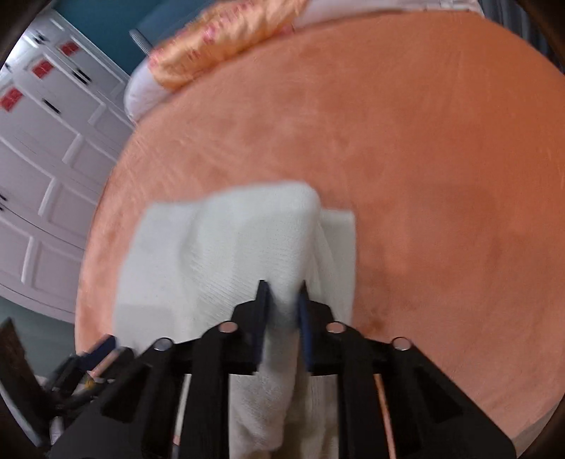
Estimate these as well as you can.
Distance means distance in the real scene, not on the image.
Length of the straight line joining the point at (405, 198) and the point at (181, 179)?
332 mm
The point at (405, 198): less than 290 mm from camera? Return a boolean.
True
Guess how far the point at (275, 232) is from the lens.
133 mm
Find the depth of the point at (173, 385).
53 mm
Distance of the point at (123, 124) from the lens?
1270 mm
depth of the point at (181, 179)
337 mm
For the point at (197, 234) and the point at (298, 262), how much farther from the camera is the first?
51 mm
Please determine how far apart the point at (197, 234) and the point at (123, 124) are.
1883 mm
